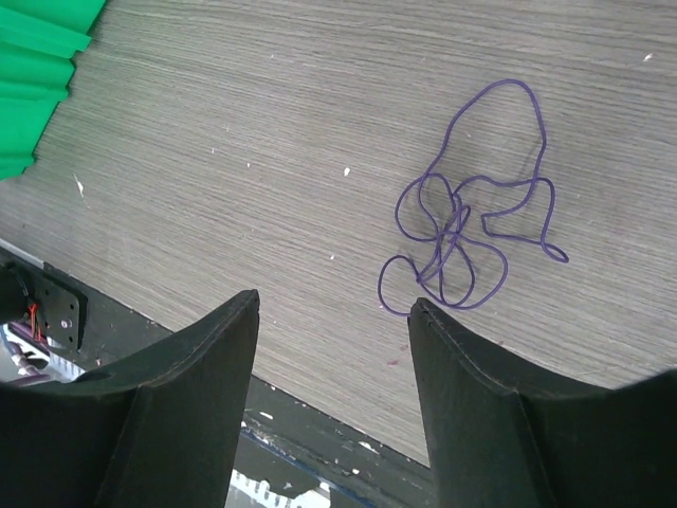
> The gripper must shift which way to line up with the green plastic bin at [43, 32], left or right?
Relative to the gripper, the green plastic bin is on the left.
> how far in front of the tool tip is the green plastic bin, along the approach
The along-axis distance from the fingertips to the green plastic bin works out to 0.241 metres.
